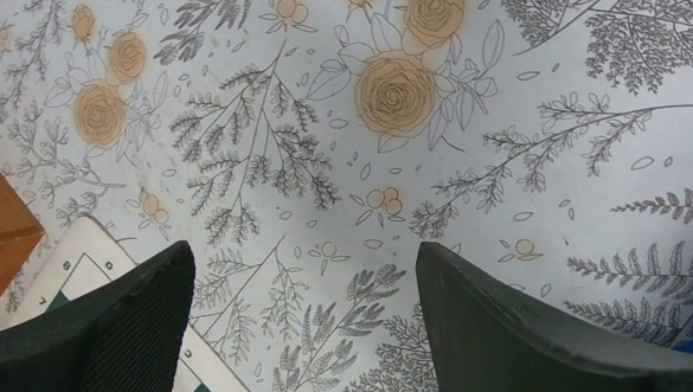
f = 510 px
additional distance the point at <194, 297> beyond the point at <536, 165> ... 0.063 m
additional distance the point at <53, 212> beyond the point at <405, 272> ... 0.065 m
additional distance the point at <293, 119> beyond the point at <663, 174> ... 0.045 m
estimated 3D distance, the point at <194, 297> to the point at <536, 165> ... 0.198 m
the point at <76, 152> distance to camera ... 0.309 m
